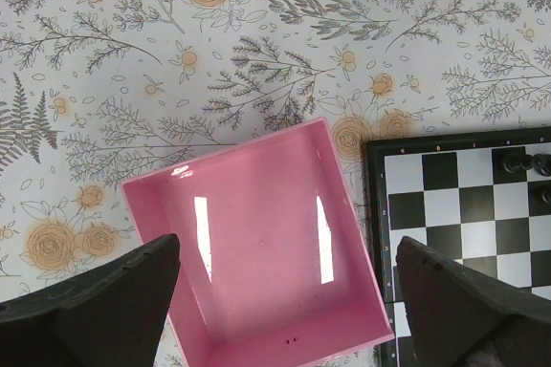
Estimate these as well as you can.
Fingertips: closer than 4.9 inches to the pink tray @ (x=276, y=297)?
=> no
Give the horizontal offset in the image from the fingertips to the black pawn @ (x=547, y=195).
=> right: 0.225 meters
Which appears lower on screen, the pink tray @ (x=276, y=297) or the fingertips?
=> the pink tray @ (x=276, y=297)
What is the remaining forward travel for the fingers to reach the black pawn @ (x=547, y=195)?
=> approximately 0.129 meters
